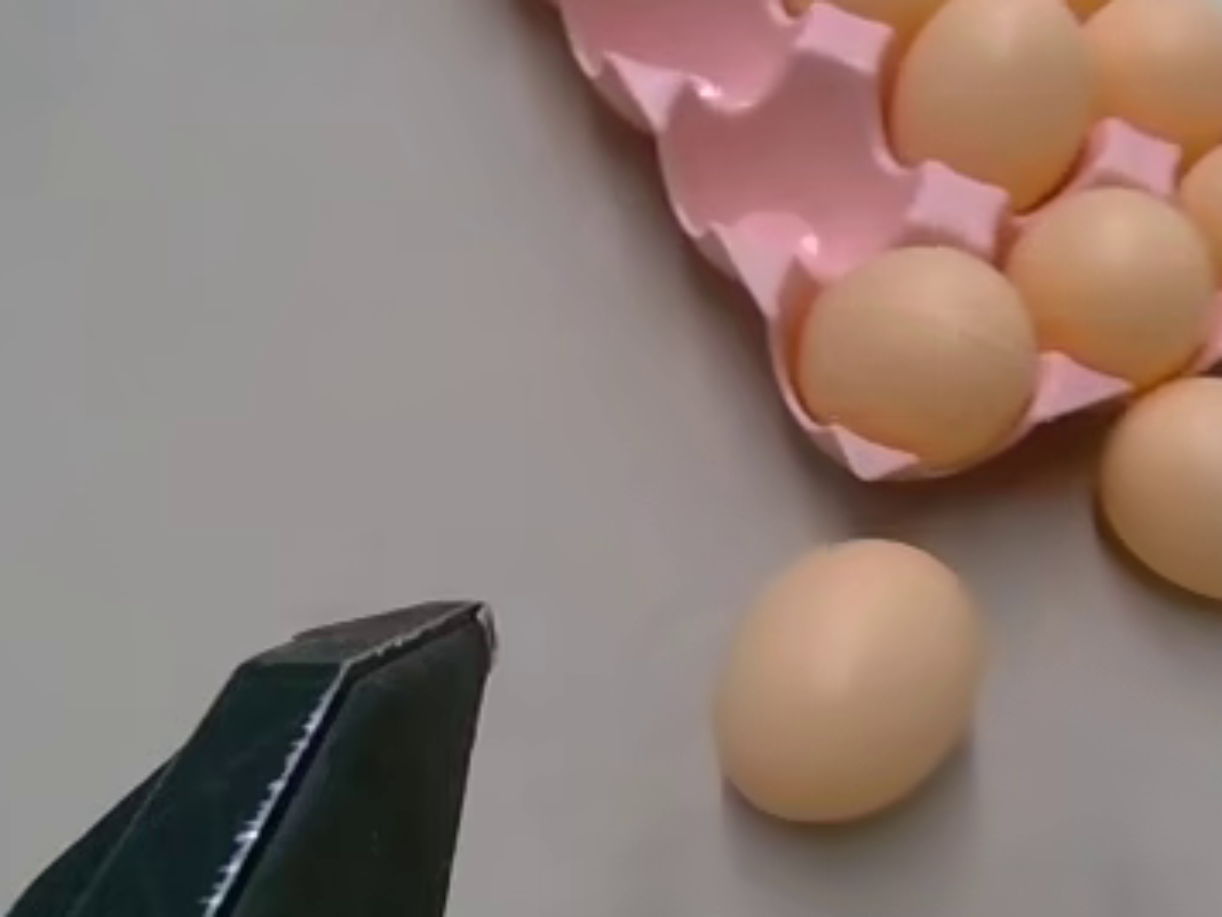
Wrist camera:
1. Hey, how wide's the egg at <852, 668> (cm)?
Approximately 4.9 cm.
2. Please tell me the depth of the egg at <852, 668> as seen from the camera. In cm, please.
Approximately 20.2 cm.
